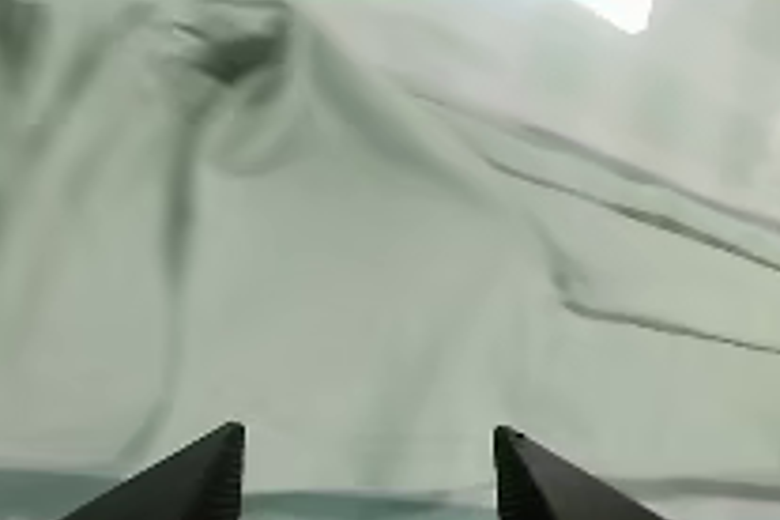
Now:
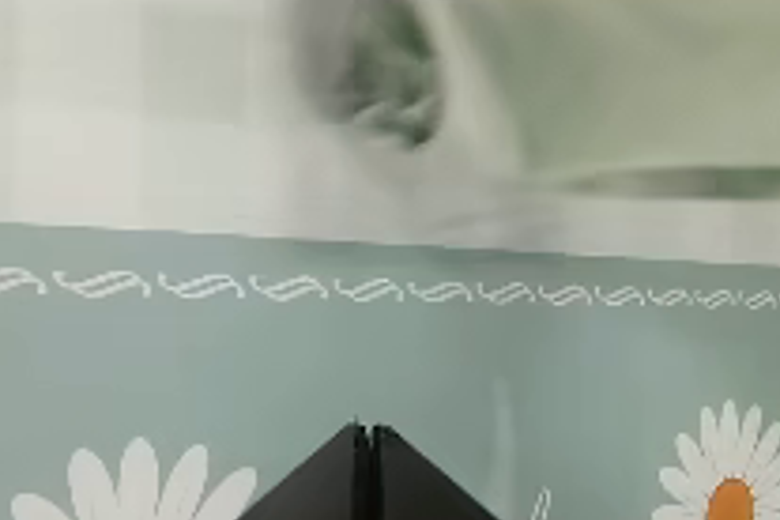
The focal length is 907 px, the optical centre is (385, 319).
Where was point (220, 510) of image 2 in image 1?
out of view
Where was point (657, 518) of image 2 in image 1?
out of view
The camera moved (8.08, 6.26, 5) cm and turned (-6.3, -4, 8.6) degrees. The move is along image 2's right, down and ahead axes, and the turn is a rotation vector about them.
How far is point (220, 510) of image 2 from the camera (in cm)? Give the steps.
Match in image 1: out of view, so can't triangulate
Depth ~ 32.3 cm
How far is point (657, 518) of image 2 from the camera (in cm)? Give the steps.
Match in image 1: out of view, so can't triangulate
Depth ~ 44.3 cm
